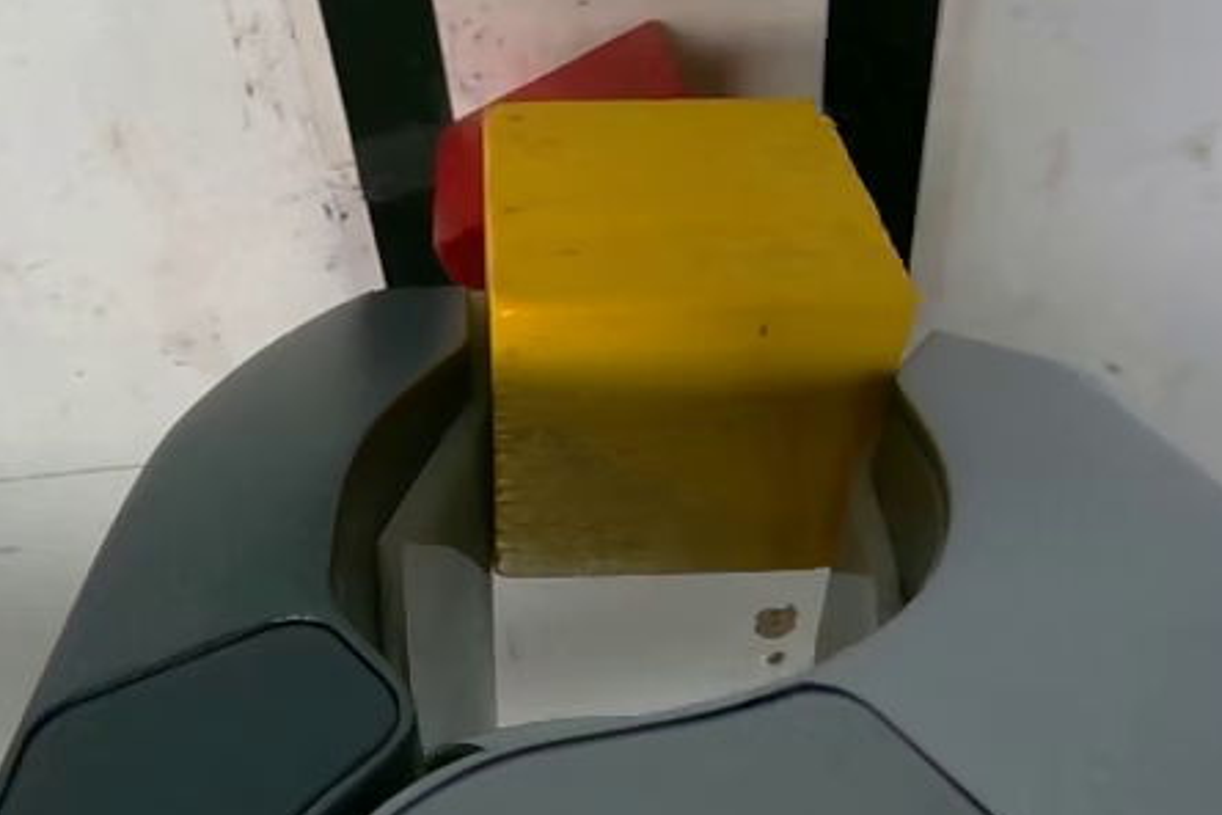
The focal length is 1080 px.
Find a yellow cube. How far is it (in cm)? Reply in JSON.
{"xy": [703, 298], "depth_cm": 9.4}
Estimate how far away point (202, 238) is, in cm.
19.2
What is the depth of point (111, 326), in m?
0.204
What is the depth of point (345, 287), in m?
0.199
